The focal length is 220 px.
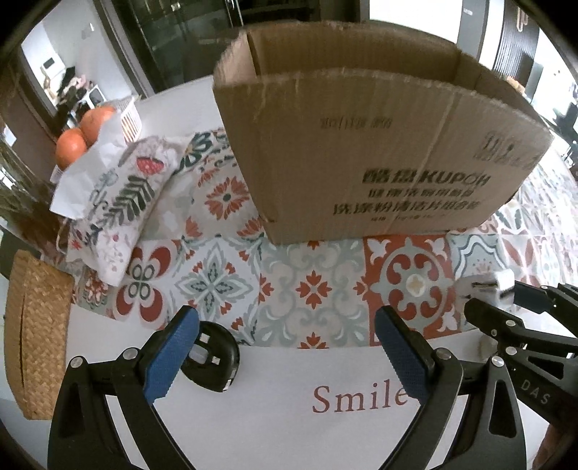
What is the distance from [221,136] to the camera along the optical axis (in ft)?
0.943

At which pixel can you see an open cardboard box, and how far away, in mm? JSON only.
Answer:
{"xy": [361, 145], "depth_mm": 94}

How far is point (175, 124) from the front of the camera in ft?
1.103

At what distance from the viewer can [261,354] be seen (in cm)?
16.5

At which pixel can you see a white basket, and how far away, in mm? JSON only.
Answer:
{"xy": [130, 119], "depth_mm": 303}

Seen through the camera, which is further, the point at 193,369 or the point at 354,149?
the point at 193,369

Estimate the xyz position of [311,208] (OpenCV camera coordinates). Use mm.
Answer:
(16, -25, 147)

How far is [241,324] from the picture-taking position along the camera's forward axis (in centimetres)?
17.7

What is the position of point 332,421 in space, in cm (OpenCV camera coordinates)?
(3.6, 14.0, 13.4)

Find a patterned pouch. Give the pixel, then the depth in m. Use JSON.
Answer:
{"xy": [123, 203], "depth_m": 0.195}

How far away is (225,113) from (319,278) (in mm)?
146

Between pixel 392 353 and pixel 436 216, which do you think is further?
pixel 436 216

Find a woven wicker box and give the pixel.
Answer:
(36, 329)

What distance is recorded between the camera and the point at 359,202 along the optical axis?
13.9 centimetres

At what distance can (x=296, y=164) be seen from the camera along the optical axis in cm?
10.8

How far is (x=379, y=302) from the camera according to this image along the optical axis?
17.1 centimetres

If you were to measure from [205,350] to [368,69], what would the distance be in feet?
0.957

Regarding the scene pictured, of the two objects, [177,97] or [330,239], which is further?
[177,97]

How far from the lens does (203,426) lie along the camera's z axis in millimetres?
140

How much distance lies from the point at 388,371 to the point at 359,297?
7.0cm

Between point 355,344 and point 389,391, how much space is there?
2.08 inches
